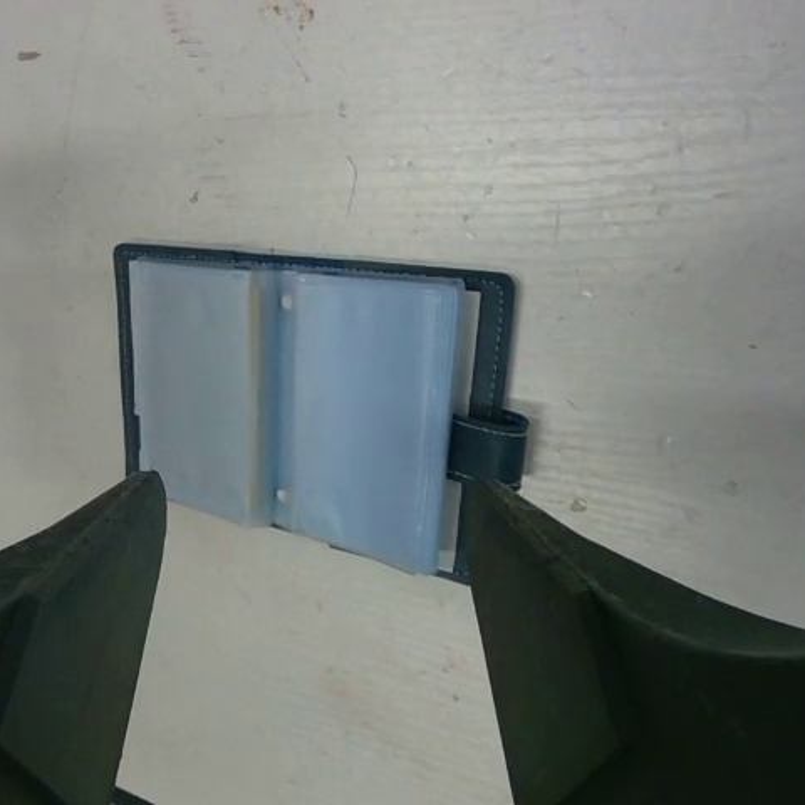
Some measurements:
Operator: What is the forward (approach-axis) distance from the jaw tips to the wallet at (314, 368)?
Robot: around 8.8 cm
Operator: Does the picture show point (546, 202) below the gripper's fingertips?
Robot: no
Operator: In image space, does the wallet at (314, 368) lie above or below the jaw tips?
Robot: above
